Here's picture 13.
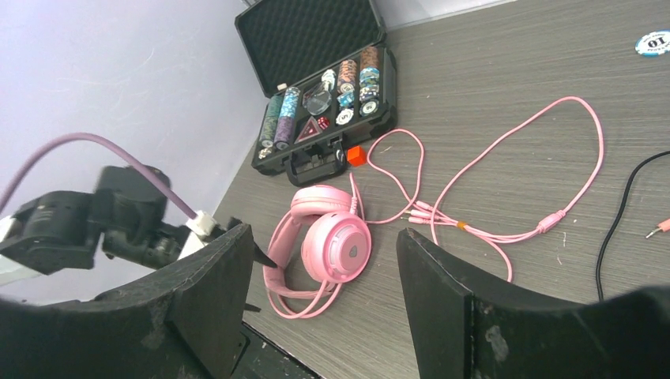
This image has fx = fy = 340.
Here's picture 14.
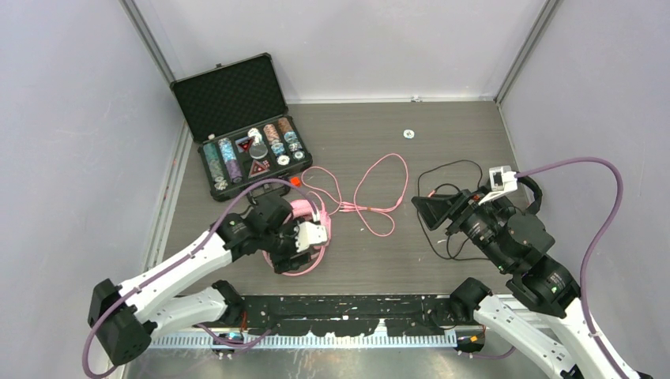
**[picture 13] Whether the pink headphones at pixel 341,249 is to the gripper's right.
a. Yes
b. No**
a

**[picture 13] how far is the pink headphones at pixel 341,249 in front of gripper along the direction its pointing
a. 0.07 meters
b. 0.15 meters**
b

